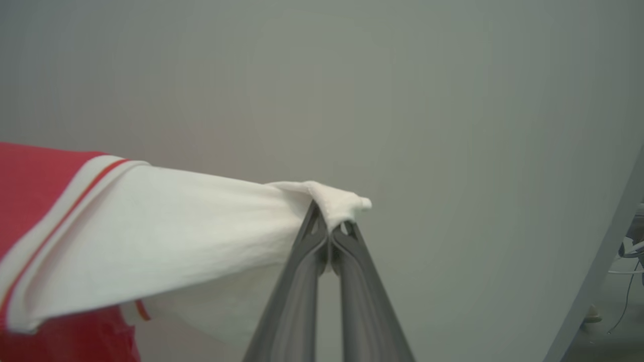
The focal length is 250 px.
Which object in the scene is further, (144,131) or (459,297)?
(459,297)

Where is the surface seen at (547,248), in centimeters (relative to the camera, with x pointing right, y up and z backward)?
(26.8, -8.0, -28.2)

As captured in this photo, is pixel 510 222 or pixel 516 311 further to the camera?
pixel 516 311

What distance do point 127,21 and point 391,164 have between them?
0.301 metres

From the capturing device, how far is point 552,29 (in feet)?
0.742

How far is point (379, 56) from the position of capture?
0.236 meters

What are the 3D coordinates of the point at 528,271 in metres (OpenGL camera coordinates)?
(0.251, -0.111, -0.290)

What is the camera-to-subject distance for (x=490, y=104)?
0.244 metres

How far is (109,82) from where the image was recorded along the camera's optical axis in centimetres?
24.4

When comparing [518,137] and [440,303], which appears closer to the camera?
[518,137]

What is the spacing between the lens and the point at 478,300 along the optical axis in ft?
0.987

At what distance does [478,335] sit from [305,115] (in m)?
0.355

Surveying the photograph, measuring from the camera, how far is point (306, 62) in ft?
0.782

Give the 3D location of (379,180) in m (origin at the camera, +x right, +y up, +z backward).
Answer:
(0.062, -0.001, -0.265)

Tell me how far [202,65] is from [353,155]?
17.7 centimetres

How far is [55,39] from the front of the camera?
24.1 centimetres

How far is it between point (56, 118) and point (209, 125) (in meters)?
0.195

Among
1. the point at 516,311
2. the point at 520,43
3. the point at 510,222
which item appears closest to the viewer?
the point at 520,43

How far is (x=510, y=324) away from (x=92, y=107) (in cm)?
55.9

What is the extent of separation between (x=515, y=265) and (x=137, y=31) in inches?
19.07

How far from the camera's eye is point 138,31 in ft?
0.763

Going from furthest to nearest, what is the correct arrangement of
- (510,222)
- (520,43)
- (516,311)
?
(516,311) → (510,222) → (520,43)

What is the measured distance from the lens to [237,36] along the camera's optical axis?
234 mm
